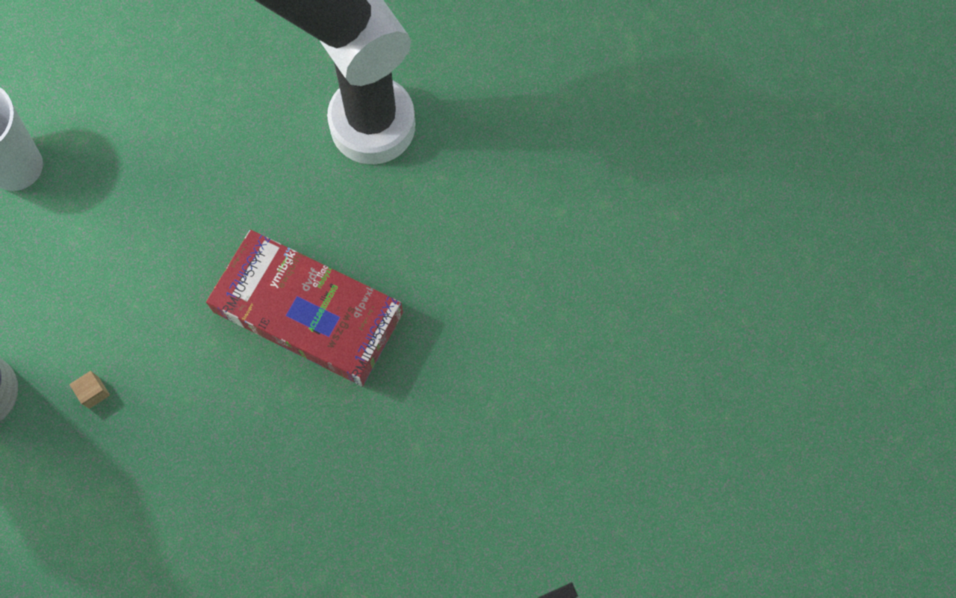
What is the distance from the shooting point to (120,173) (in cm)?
111.6

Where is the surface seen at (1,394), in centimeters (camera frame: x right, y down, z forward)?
(-45.0, 9.0, 100.8)

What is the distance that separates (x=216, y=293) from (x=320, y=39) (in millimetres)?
281

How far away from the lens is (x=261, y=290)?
3.418ft

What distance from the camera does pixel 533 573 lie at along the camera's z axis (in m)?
0.998

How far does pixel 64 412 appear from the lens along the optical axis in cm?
103.7

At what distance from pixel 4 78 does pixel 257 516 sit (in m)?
0.553

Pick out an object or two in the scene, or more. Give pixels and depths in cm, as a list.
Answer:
- box [305,307]: 103.7 cm

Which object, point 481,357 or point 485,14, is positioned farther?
point 485,14

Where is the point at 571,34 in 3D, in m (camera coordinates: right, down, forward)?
(0.103, -0.291, 1.177)

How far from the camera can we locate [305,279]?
1046mm

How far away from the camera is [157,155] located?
1.124 meters

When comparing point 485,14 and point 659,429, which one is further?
point 485,14

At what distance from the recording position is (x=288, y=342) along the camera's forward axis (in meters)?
1.026

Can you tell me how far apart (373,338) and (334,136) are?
22.4 cm

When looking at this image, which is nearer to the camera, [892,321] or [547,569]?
[547,569]

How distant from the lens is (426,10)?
118.3 cm

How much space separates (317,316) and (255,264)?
83 mm
